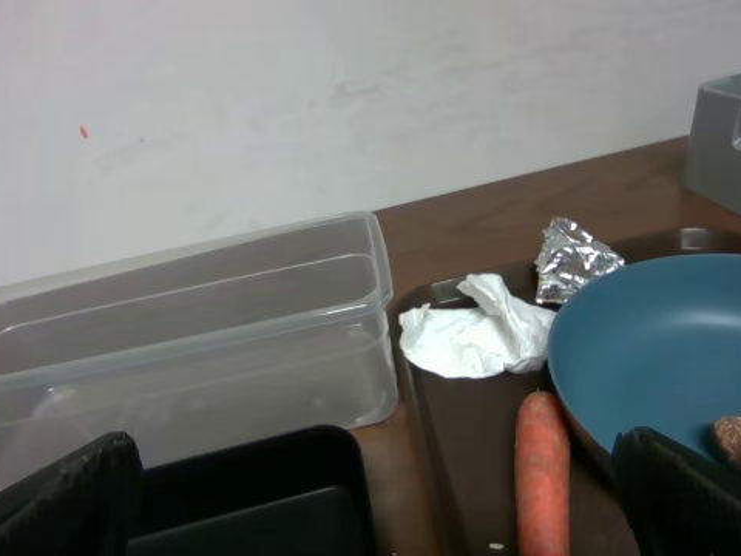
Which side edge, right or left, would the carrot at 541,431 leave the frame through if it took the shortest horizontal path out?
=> right
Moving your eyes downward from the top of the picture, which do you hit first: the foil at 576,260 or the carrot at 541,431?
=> the foil
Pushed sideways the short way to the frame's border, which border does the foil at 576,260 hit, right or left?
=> right
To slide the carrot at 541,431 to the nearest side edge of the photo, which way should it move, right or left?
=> right
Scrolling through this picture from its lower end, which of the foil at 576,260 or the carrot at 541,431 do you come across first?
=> the carrot
